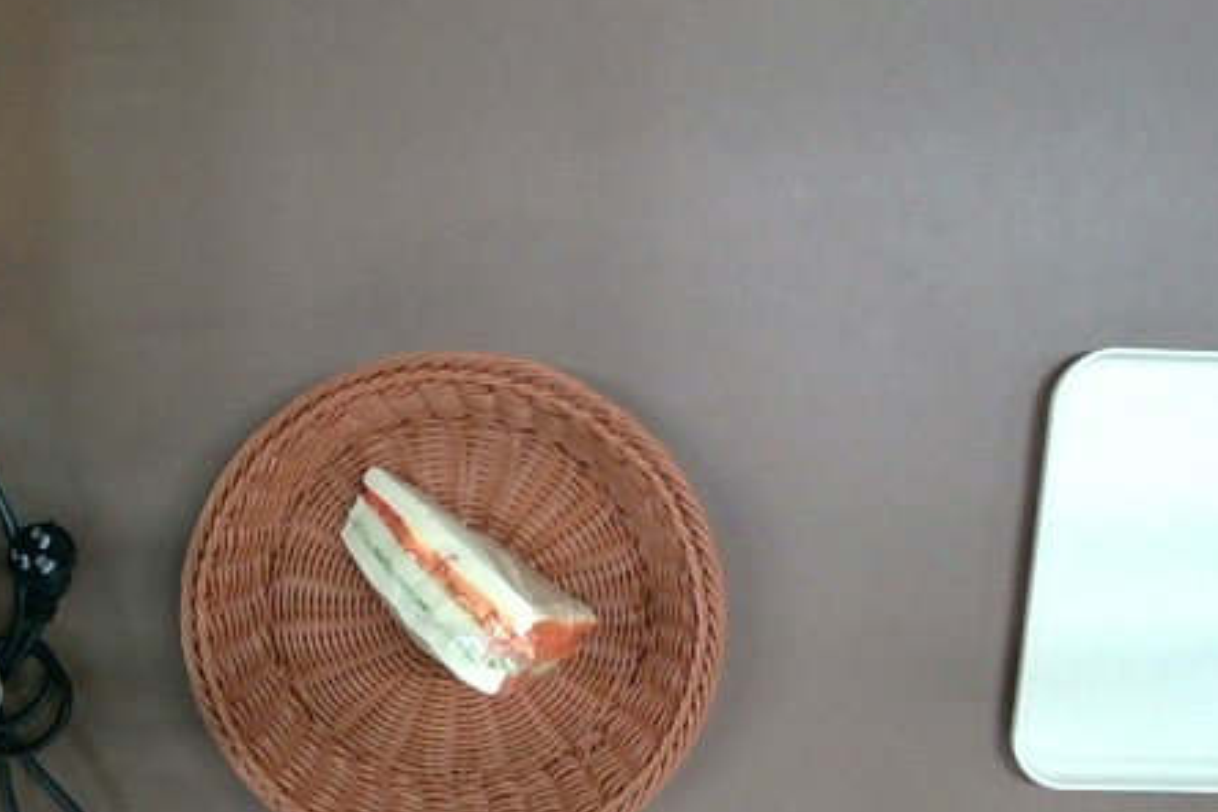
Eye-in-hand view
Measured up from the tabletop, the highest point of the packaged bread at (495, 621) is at 0.127 m.
